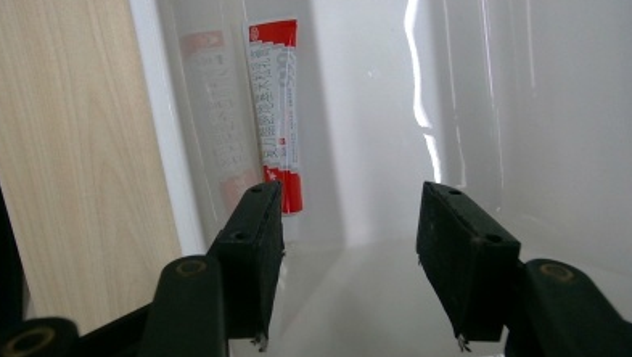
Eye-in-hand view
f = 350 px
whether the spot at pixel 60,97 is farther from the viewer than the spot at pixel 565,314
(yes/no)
Yes
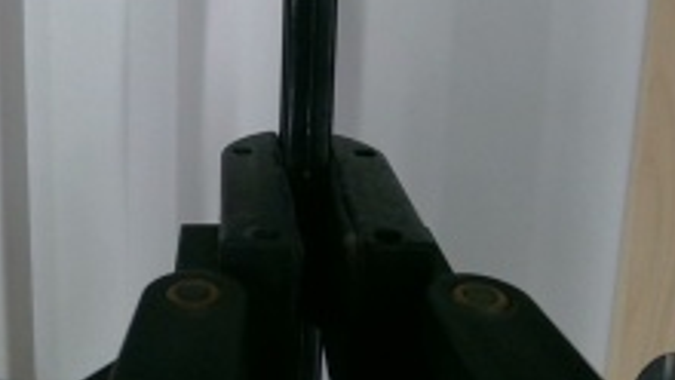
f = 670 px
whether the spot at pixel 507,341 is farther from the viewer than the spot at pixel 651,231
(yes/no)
No
